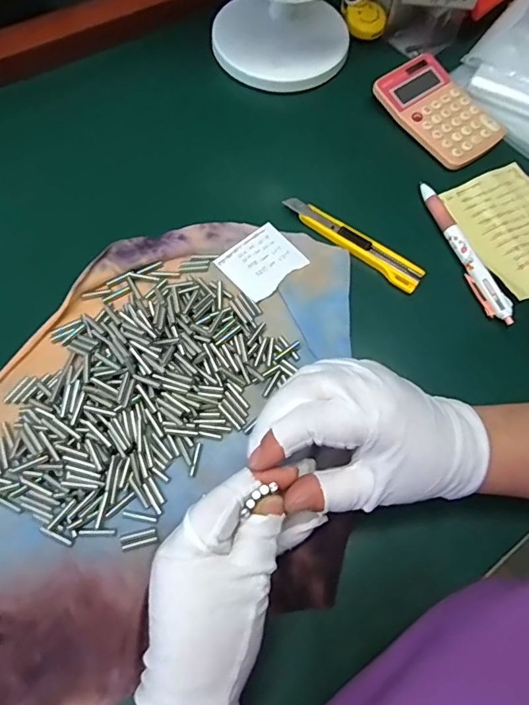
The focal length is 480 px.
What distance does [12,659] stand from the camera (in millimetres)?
279

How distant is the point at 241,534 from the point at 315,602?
85 mm

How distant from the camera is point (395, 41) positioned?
0.502m

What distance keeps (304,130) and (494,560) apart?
0.445 m

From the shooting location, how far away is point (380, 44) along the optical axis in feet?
1.647

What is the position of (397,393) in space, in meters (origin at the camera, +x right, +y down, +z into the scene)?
(0.072, 0.022, 0.257)

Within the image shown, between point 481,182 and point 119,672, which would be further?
point 481,182

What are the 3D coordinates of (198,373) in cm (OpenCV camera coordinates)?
(-4.7, 1.5, 33.8)

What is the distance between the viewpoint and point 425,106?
445 mm

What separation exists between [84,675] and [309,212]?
14.20 inches

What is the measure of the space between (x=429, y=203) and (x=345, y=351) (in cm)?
16.3

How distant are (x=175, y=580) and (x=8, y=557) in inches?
5.37

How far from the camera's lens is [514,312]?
1.216 ft

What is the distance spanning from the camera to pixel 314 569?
11.93 inches

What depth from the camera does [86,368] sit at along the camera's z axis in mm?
331

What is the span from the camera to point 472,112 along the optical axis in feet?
1.459

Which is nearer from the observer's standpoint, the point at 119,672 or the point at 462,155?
the point at 119,672

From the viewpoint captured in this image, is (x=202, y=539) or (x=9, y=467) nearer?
(x=202, y=539)

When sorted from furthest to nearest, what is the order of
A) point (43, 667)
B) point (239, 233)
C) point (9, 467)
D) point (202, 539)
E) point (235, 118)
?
point (235, 118) > point (239, 233) > point (9, 467) > point (43, 667) > point (202, 539)

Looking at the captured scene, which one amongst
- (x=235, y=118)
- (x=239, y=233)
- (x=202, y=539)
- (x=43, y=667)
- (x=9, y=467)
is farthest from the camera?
(x=235, y=118)

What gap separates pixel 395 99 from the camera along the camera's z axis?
44.5cm

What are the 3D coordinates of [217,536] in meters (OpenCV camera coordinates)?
(-0.024, 0.094, 0.243)

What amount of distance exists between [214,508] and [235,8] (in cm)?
48.5
